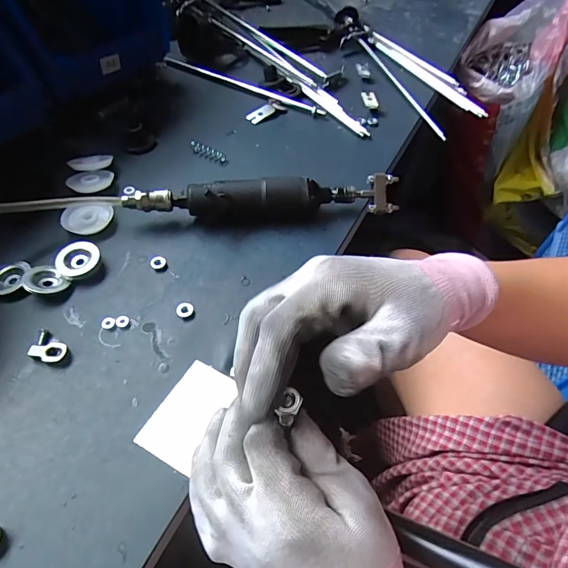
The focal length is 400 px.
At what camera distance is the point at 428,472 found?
16.65 inches

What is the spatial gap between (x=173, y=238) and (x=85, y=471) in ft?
0.743

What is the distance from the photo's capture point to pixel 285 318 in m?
0.181

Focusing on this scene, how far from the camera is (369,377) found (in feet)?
0.550

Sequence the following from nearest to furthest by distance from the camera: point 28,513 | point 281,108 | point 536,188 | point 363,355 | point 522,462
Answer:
point 363,355
point 28,513
point 522,462
point 281,108
point 536,188

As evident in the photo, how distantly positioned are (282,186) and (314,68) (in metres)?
0.334

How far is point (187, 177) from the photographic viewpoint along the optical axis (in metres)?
0.489

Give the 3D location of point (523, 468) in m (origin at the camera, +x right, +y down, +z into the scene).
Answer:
(0.228, 0.176, 0.377)

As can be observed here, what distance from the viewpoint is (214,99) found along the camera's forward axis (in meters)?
0.599

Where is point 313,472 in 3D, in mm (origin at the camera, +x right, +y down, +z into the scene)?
(15, 97, 204)

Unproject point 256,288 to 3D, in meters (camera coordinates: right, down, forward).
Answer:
(-0.026, 0.004, 0.375)

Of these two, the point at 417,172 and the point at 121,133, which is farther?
the point at 417,172

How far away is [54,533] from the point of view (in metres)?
0.251

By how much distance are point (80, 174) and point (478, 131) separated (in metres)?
0.776

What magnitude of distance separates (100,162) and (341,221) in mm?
288

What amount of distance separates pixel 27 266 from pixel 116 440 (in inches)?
7.69

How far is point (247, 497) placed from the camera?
7.73 inches

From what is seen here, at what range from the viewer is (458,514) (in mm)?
363

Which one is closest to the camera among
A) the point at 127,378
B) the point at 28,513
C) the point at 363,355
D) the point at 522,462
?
the point at 363,355

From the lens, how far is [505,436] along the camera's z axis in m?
0.389

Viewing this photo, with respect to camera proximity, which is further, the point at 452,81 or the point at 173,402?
the point at 452,81

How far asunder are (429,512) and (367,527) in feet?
0.792

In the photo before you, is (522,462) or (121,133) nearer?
(522,462)
